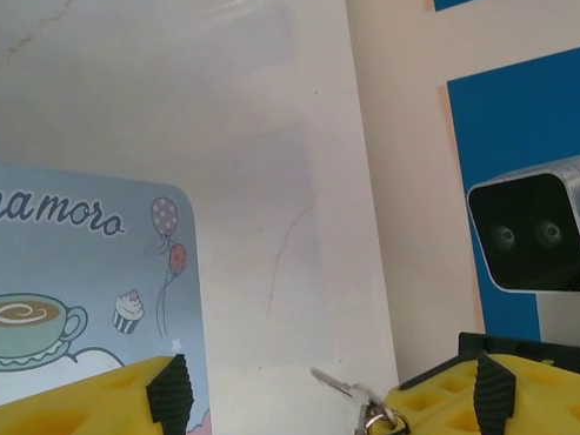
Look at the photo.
ok so the surface at (494, 189) and the surface at (470, 75), which one is further away from the camera in this shot
Options: the surface at (494, 189) | the surface at (470, 75)
the surface at (470, 75)
ok so the surface at (168, 318) and the surface at (226, 368), which one is further away from the camera in this shot
Options: the surface at (226, 368) | the surface at (168, 318)
the surface at (226, 368)
ok so the surface at (47, 53) and the surface at (165, 134), which one is further away from the camera in this shot
Options: the surface at (47, 53) | the surface at (165, 134)
the surface at (165, 134)
In this picture, how far from the camera is the surface at (419, 369)?
Options: 104.8 centimeters | 70.2 centimeters | 156.3 centimeters | 233.3 centimeters
70.2 centimeters
